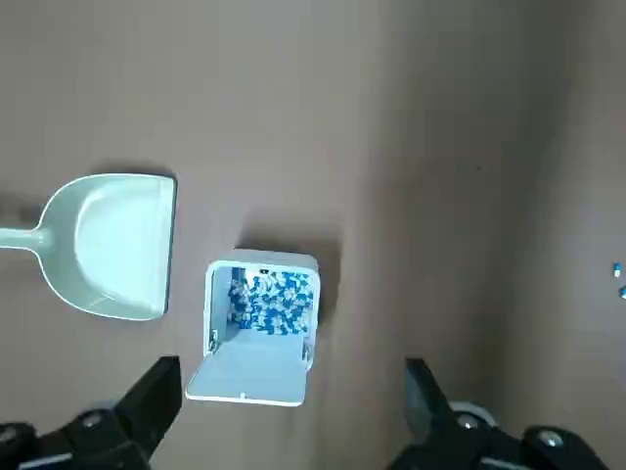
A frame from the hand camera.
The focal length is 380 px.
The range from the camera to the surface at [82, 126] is twenty-three inches.
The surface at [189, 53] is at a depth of twenty-two inches.
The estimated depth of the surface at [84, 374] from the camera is twenty-five inches.
